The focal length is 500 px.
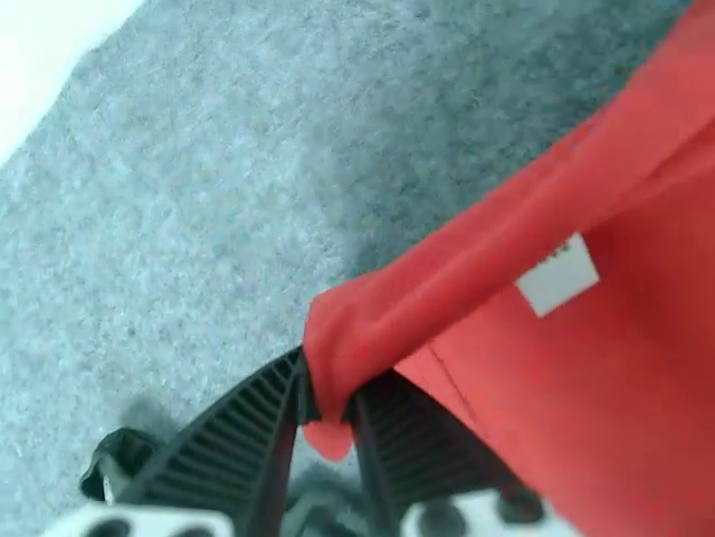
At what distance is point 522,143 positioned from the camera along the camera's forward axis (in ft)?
0.626

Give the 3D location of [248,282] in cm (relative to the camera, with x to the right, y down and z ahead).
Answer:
(-4.9, 0.6, 23.1)

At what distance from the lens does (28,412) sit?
0.280 meters

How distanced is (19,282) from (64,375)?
58 millimetres

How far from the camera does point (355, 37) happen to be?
21.2 centimetres

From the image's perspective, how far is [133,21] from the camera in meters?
0.249

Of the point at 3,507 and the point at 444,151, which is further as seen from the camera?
the point at 3,507

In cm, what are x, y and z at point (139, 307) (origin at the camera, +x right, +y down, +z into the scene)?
(-10.8, 1.9, 25.2)

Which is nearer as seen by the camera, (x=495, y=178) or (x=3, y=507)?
(x=495, y=178)

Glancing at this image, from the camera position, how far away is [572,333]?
0.578 ft

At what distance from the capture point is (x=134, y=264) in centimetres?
25.2

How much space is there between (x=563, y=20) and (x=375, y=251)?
11.0 cm

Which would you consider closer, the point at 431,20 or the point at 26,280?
the point at 431,20

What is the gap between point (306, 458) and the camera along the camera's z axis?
0.222 metres

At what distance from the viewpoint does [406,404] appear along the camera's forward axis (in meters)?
0.106

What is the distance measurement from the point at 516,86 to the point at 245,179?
0.121 meters

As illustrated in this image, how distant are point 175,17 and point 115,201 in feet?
0.308

